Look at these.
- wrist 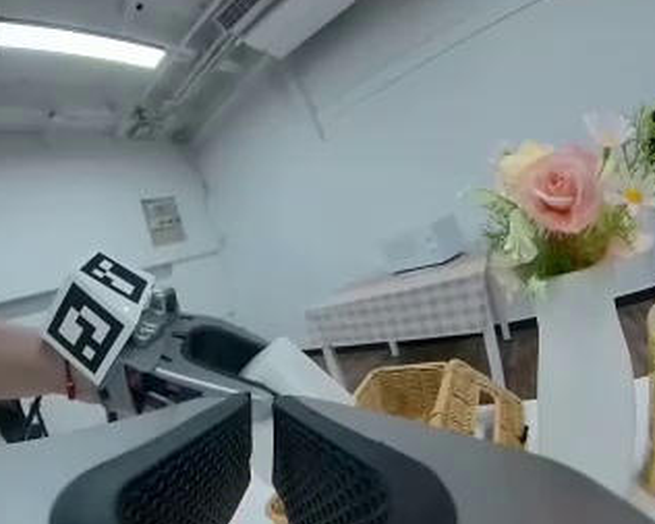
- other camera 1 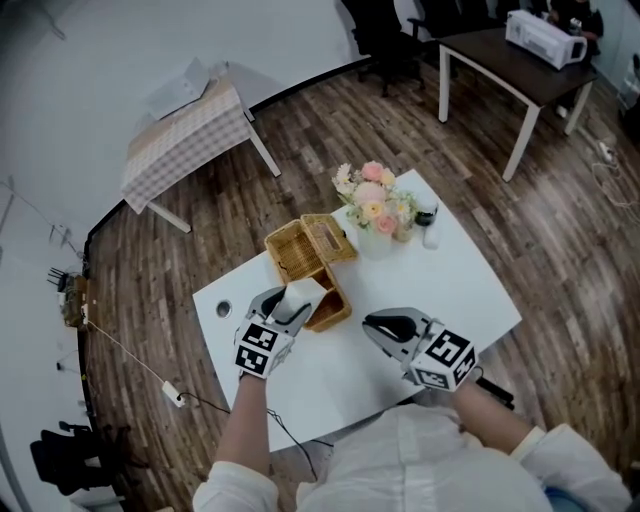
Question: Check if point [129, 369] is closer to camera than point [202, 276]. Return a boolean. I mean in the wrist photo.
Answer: True

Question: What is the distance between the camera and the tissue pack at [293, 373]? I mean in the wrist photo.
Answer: It's roughly 0.24 meters from the lens.

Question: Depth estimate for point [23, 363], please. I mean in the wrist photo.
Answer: Approximately 0.18 meters.

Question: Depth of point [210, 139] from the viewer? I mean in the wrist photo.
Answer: 3.41 meters, roughly.

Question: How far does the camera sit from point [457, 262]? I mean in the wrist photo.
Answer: About 1.76 meters.

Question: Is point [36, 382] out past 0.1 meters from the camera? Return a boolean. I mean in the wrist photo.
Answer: True

